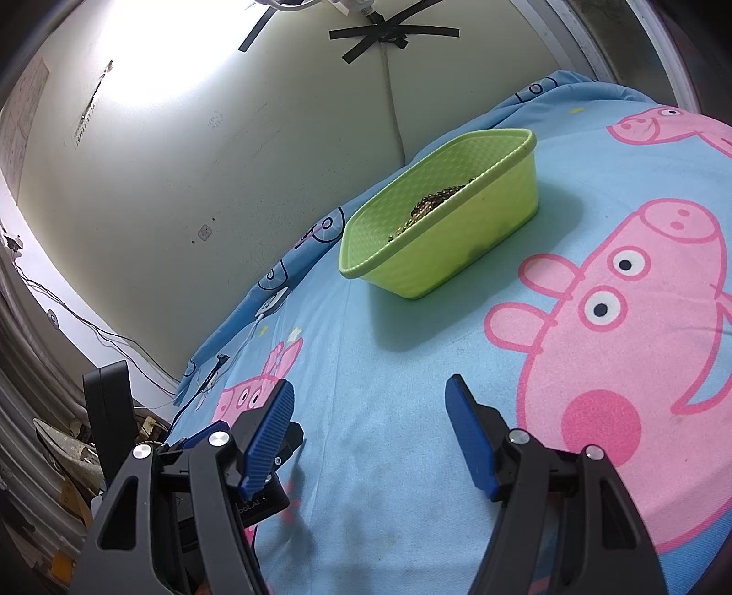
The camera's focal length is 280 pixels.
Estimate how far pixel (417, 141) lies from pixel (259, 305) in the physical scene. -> 42.9 centimetres
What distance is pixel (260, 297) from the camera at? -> 54.0 centimetres
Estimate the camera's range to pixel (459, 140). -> 25.1 centimetres
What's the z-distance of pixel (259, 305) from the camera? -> 54.8 centimetres
